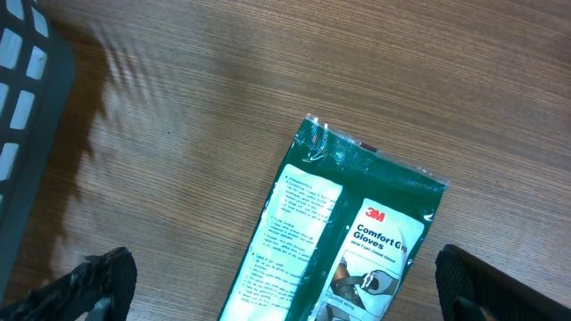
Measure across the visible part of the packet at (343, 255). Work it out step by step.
Physical span ~ 13.2 cm
Opposite edges: (261, 215), (401, 283)
Span in pixels = sqrt((401 - 261)**2 + (283 - 215)**2) = 156 px
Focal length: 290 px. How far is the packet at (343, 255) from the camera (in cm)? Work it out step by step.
Distance from the camera = focal length * physical span / span in pixels = 290 * 13.2 / 156 = 24.5 cm
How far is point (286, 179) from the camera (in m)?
0.24
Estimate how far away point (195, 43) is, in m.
0.26
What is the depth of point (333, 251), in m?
0.24
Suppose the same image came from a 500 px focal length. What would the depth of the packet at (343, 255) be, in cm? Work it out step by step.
Distance from the camera = focal length * physical span / span in pixels = 500 * 13.2 / 156 = 42.3 cm
